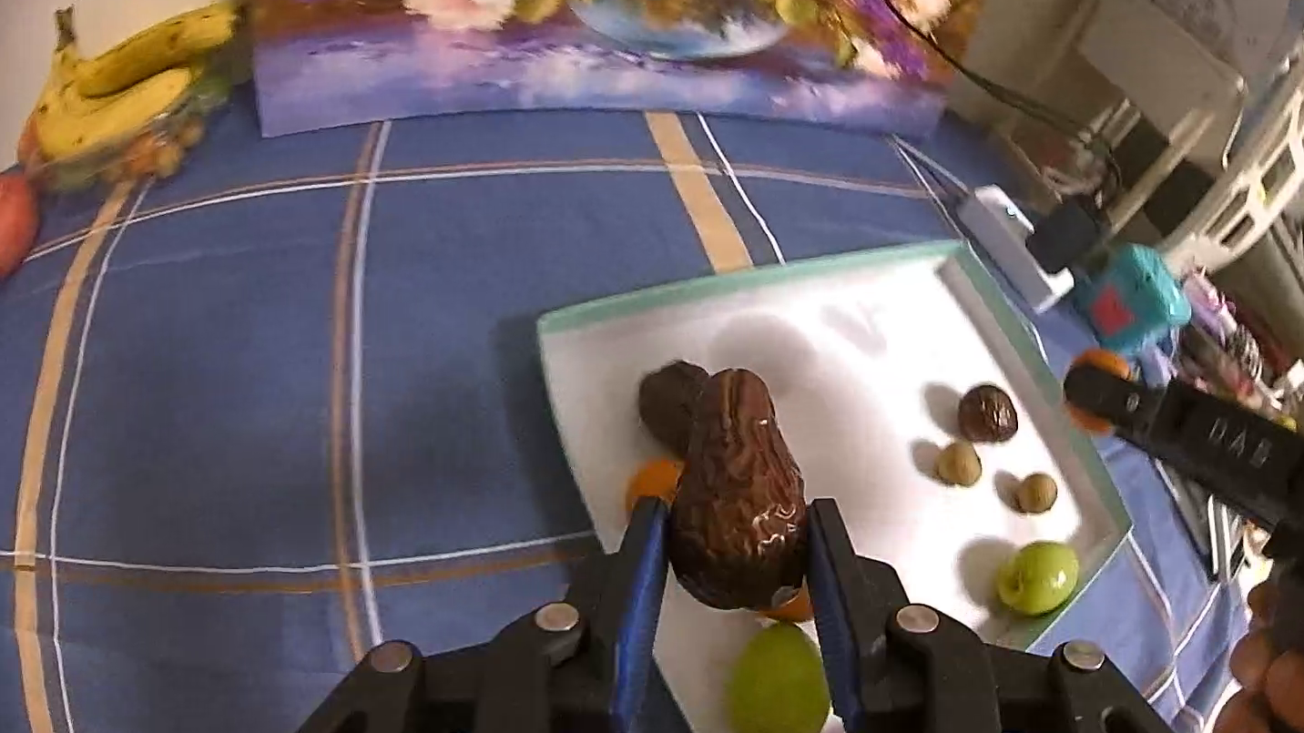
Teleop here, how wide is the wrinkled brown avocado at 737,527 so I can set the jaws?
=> About 2.5 centimetres
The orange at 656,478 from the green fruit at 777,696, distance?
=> About 9.4 centimetres
